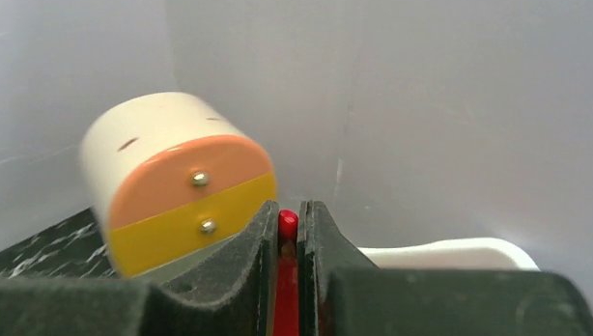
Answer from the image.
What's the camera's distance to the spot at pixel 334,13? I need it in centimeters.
54 centimeters
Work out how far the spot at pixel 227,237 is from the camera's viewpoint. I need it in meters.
0.59 meters
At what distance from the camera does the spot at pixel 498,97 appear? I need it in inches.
17 inches
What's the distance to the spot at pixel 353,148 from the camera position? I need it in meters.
0.62 meters
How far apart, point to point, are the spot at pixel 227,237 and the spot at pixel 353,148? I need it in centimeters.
22 centimeters
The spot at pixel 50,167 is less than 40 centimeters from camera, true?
No
